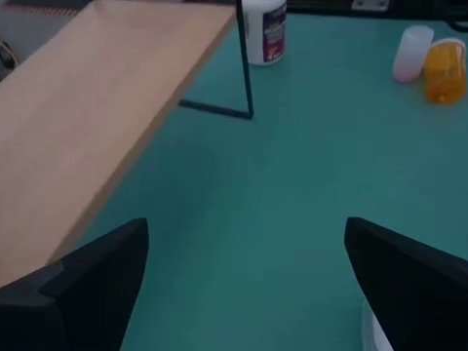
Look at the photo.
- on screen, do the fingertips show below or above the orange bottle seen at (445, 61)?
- The fingertips appear below the orange bottle seen at (445, 61) in the shot.
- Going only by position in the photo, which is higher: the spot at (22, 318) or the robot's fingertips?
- In the photo, the robot's fingertips appear higher than the spot at (22, 318).
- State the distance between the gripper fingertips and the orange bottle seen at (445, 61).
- Estimated at 39 centimeters.
